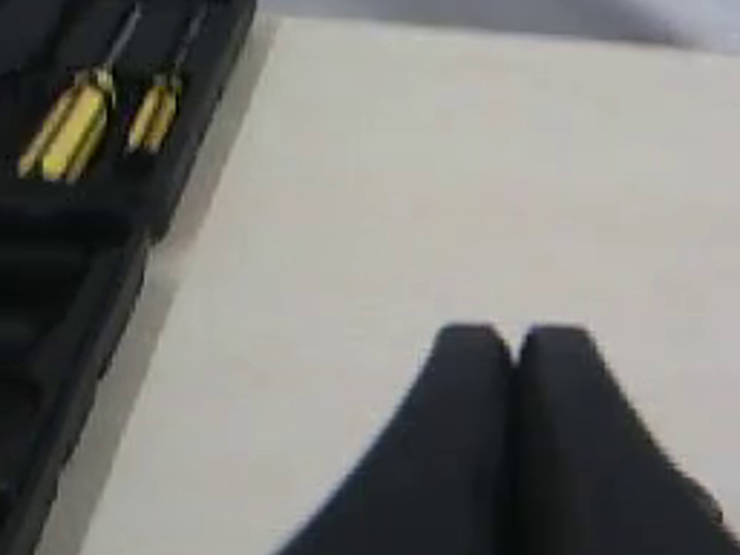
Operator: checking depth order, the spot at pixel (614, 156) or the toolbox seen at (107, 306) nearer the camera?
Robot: the toolbox seen at (107, 306)
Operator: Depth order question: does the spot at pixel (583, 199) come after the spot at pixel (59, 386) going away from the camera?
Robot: yes
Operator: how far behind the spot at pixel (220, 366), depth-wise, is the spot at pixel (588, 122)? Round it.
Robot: 15 cm
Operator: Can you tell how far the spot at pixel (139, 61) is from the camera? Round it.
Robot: 61 cm
